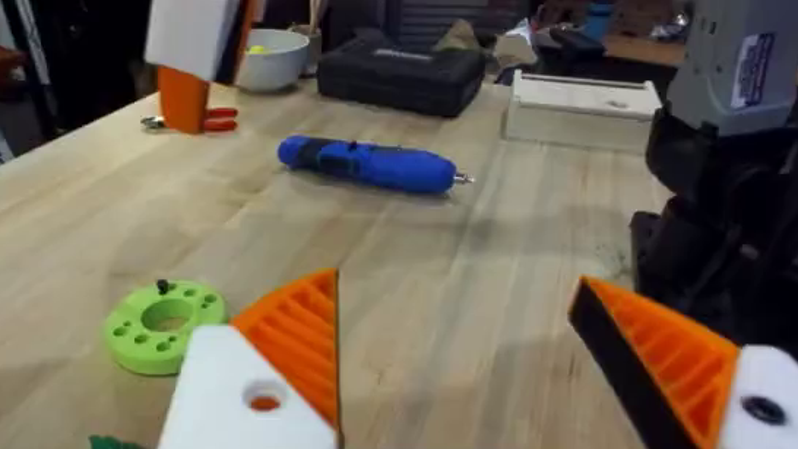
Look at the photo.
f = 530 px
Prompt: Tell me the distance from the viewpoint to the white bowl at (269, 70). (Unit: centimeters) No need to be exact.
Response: Approximately 82 centimeters.

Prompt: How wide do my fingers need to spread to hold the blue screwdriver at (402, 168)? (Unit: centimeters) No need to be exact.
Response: Approximately 4 centimeters.

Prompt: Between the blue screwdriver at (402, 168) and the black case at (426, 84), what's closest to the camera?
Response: The blue screwdriver.

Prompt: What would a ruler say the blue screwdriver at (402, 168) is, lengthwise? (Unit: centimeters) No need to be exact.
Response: Approximately 22 centimeters.

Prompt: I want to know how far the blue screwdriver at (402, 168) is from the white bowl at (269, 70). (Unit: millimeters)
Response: Approximately 355 millimeters.

